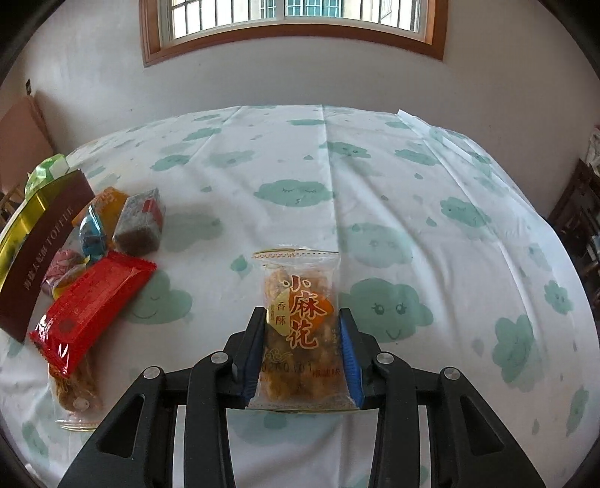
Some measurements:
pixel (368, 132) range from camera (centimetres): 32.8
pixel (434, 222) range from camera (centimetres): 18.9
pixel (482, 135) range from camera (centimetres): 85.7
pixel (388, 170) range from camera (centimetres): 24.4
